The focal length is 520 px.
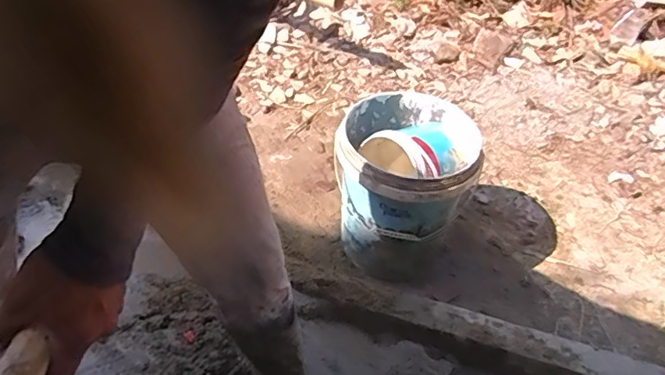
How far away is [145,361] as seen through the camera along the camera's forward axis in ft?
3.22

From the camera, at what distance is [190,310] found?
106.1 centimetres

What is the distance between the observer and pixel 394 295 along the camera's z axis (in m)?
1.11

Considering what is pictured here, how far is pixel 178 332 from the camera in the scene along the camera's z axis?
1.03m

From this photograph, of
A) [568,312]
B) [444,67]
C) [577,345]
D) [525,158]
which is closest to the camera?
[577,345]

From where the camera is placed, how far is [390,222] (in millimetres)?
1122

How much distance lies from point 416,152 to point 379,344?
0.41 metres

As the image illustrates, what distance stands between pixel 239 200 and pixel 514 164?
1151 millimetres

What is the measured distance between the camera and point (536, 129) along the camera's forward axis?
1.68 meters

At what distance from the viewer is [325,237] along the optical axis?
4.486ft

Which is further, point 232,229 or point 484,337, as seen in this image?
point 484,337

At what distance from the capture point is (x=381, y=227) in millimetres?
1138

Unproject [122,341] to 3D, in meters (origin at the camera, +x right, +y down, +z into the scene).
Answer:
(-0.402, 0.295, 1.004)

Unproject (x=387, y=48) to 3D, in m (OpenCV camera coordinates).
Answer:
(0.203, -0.511, 1.935)

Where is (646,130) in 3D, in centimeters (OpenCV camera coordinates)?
(100.8, -18.2, 168.2)

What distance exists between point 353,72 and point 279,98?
0.28 metres

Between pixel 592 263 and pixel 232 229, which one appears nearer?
pixel 232 229

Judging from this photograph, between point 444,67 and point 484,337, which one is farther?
point 444,67

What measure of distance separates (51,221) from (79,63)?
1049mm

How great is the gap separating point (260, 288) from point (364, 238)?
50.8 centimetres

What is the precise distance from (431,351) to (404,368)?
89 mm

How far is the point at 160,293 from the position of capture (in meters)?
1.09

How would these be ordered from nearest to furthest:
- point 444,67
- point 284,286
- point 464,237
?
point 284,286 < point 464,237 < point 444,67
